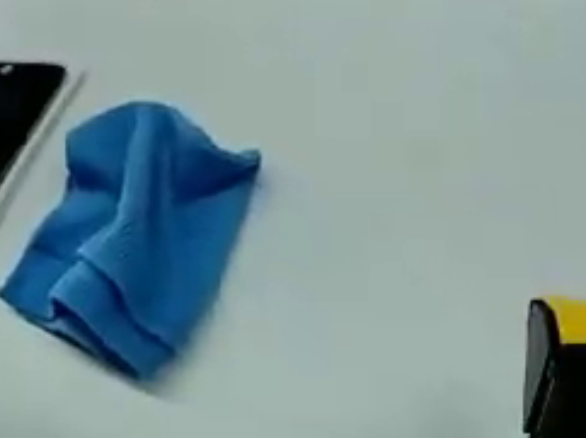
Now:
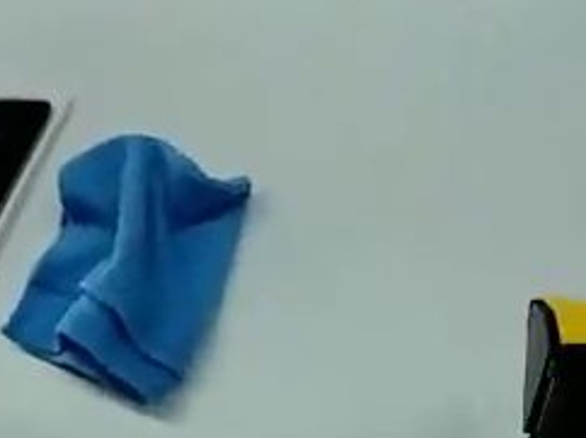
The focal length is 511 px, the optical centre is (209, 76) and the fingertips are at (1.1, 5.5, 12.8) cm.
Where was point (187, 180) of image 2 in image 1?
[197, 151]
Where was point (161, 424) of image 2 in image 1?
[154, 399]
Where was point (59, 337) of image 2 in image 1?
[53, 303]
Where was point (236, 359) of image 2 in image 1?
[235, 337]
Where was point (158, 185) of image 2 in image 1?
[166, 154]
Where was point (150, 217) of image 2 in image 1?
[155, 187]
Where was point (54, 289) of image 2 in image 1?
[53, 253]
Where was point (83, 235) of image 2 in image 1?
[87, 201]
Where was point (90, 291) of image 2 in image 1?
[88, 258]
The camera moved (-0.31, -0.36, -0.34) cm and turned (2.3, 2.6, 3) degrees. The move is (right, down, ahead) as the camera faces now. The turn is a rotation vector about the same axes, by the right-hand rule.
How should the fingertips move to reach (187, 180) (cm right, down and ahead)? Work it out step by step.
Match in image 1: (197, 151)
Lens distortion: small
Corrected for the turn = (197, 151) rotated by (-2.3, -2.6, -3) degrees = (178, 173)
Disparity in x = 178 - 187 = -9 px, too small to triangulate
Estimated depth ~ 20.6 cm
Right of the camera = (x - centre x) * depth / focal length = (187 - 209) * 20.6 / 511 = -0.9 cm
Down from the camera = (y - centre y) * depth / focal length = (180 - 76) * 20.6 / 511 = 4.2 cm
Offset = (right, down, depth) - fingertips = (-0.9, 4.2, 20.6) - (1.1, 5.5, 12.8) = (-2.0, -1.3, 7.8) cm
Between the fingers? no
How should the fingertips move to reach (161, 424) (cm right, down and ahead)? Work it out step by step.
Match in image 1: (154, 399)
Lens distortion: too large to triangulate
Estimated depth ~ 14.3 cm
Right of the camera ~ -1.6 cm
Down from the camera ~ 11.8 cm
Offset = (right, down, depth) - fingertips = (-1.6, 11.8, 14.3) - (1.1, 5.5, 12.8) = (-2.7, 6.3, 1.5) cm
Between the fingers? no
